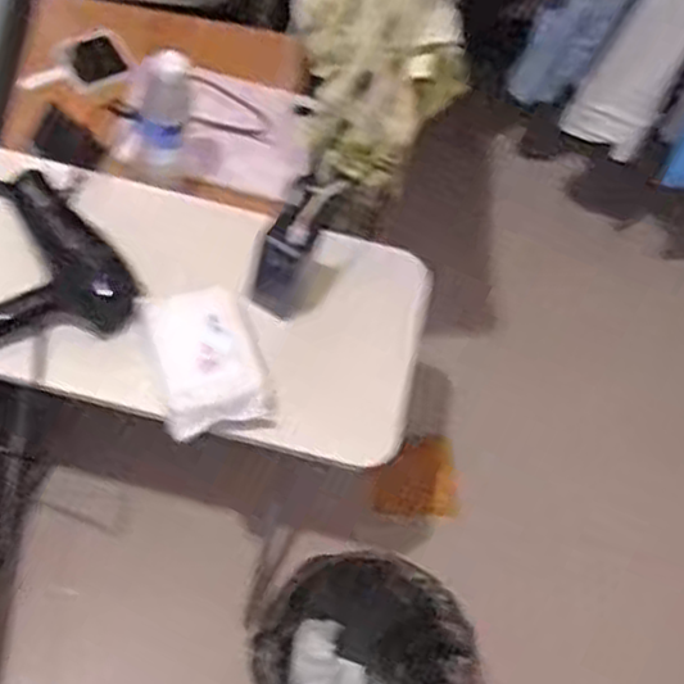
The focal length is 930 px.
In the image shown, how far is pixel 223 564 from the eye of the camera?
1459mm

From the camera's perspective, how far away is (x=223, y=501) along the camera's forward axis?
4.815 feet

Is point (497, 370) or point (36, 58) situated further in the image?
point (497, 370)

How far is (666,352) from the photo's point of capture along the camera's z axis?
204.7 cm

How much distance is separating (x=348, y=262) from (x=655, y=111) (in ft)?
2.09

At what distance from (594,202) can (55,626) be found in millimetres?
1385

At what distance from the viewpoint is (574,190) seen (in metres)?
2.09

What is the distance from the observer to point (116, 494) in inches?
58.02

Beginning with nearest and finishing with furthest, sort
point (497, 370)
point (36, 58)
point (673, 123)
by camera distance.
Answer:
point (36, 58)
point (673, 123)
point (497, 370)

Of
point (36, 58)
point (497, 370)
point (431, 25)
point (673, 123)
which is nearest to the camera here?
point (431, 25)

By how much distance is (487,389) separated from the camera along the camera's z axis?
7.105 feet

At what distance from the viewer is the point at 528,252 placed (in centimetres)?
207.2

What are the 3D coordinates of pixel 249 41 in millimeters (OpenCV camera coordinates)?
(-159, -487, 1607)

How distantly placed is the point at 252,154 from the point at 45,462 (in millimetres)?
596

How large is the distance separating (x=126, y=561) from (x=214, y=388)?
1.991 feet

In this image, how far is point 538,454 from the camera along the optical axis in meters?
2.13

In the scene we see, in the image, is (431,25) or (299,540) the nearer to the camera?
(431,25)

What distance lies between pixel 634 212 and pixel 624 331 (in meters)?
0.24

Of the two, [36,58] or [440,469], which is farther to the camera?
[440,469]

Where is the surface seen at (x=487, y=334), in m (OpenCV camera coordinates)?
(0.313, -0.009, 2.147)

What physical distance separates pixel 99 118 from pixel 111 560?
693 mm

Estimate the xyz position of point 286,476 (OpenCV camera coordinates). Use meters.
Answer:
(-0.088, 0.214, 1.456)

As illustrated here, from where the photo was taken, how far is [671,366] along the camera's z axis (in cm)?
205.0
